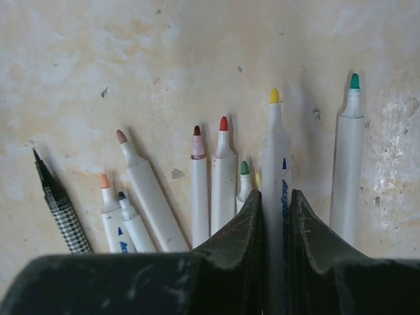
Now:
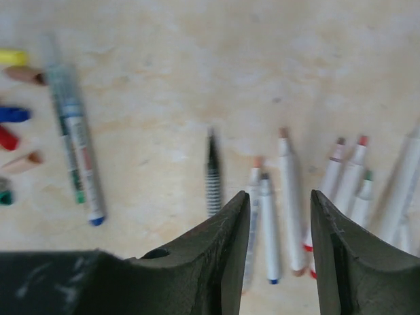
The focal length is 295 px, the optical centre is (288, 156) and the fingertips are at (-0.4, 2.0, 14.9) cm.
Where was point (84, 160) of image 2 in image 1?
out of view
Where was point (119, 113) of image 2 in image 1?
out of view
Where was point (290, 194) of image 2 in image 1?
[152, 212]
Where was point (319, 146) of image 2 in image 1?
[175, 142]
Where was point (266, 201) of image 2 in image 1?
[131, 227]
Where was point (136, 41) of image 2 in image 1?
out of view
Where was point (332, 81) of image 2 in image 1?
[163, 50]
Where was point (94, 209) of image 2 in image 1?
out of view
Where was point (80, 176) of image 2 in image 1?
out of view
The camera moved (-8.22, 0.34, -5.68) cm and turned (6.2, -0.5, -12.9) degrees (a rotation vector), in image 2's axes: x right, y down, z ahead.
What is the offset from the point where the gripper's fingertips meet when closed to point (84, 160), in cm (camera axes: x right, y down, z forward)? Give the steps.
Same point in image 1: out of view, so can't triangulate
Depth ≈ 24.1 cm
Right of the camera ≈ -16.9 cm
Down from the camera ≈ 0.4 cm
From the fingertips = (right, down, depth) − fingertips = (-16.9, 0.4, 24.1) − (-0.4, 2.0, 14.9) = (-16.5, -1.6, 9.2) cm
If I closed now, would that point be between the fingertips? no
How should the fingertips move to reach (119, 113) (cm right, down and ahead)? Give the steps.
Same point in image 1: out of view, so can't triangulate
Depth ≈ 24.1 cm
Right of the camera ≈ -14.0 cm
Down from the camera ≈ -3.5 cm
From the fingertips = (right, down, depth) − fingertips = (-14.0, -3.5, 24.1) − (-0.4, 2.0, 14.9) = (-13.6, -5.5, 9.2) cm
If I closed now, would that point be between the fingertips? no
